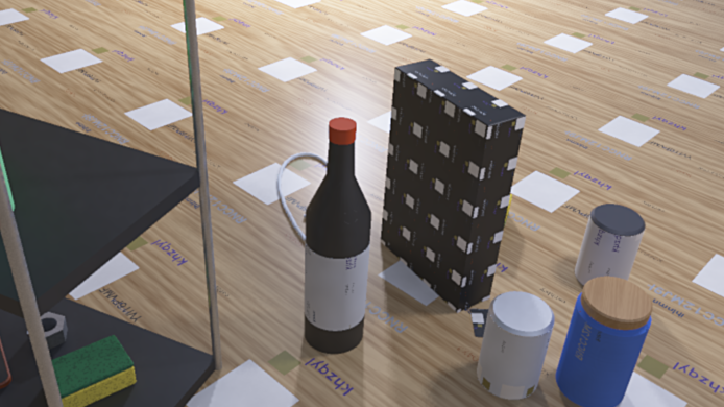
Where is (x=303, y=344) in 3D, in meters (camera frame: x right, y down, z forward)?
(-0.073, 0.176, 0.913)

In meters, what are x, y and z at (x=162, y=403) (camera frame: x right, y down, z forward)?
(-0.219, 0.219, 0.806)

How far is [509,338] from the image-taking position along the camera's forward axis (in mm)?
802

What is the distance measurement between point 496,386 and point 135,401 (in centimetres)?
40.7

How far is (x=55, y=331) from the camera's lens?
859 mm

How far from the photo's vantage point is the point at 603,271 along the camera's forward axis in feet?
3.277

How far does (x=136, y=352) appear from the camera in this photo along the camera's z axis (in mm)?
866

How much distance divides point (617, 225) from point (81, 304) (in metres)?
0.704

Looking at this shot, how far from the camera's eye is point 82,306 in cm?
92.5

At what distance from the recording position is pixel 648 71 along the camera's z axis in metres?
1.701

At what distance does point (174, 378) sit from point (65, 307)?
19.3 centimetres

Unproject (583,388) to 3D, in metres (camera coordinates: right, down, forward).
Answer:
(0.254, 0.212, 0.831)

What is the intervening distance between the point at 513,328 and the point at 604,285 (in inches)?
4.58

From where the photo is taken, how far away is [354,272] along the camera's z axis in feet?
2.746

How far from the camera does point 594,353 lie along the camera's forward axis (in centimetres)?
80.0

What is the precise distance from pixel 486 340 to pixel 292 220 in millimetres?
400

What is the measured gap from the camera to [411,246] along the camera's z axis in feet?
3.363
